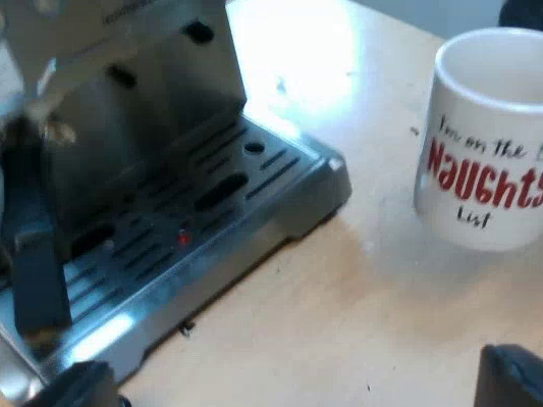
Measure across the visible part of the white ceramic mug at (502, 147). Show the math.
Actual span ~ 12.3 cm
Opposite edges: (485, 250), (523, 29)
Span in pixels = sqrt((523 - 485)**2 + (250 - 29)**2) = 224 px
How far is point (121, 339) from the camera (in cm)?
42.5
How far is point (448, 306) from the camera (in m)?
0.490
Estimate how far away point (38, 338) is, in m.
0.261
